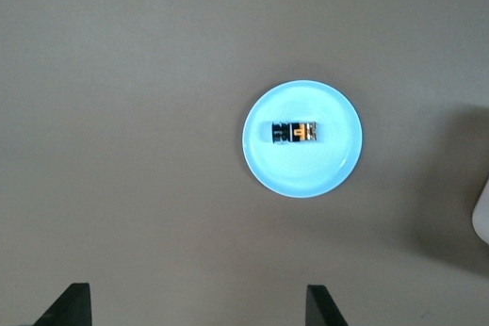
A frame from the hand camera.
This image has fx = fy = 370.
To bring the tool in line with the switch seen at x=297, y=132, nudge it right.
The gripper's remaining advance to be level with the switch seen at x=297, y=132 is 15.8in.
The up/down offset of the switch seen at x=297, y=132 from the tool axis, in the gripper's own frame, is 3.2in up.
